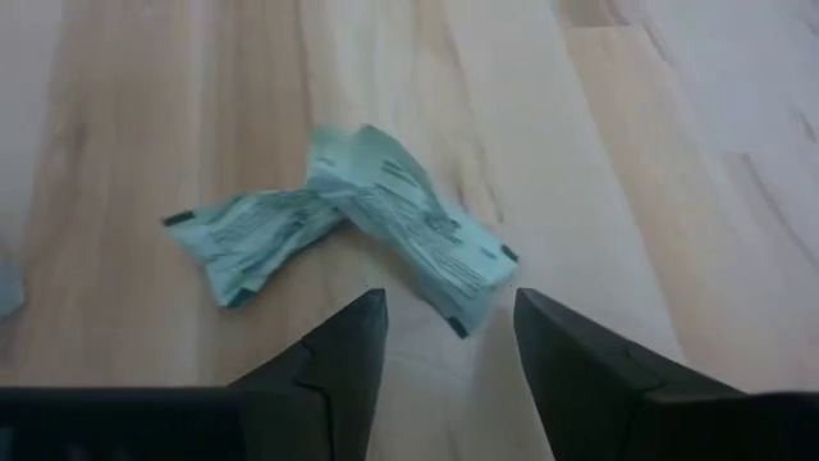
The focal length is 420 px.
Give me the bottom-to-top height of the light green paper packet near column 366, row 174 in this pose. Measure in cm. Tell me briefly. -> It stands 2.0 cm high.
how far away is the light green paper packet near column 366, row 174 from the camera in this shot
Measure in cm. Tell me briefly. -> It's roughly 10.5 cm from the lens.
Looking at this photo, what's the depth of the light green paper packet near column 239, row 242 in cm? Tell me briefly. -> 10.7 cm, roughly.
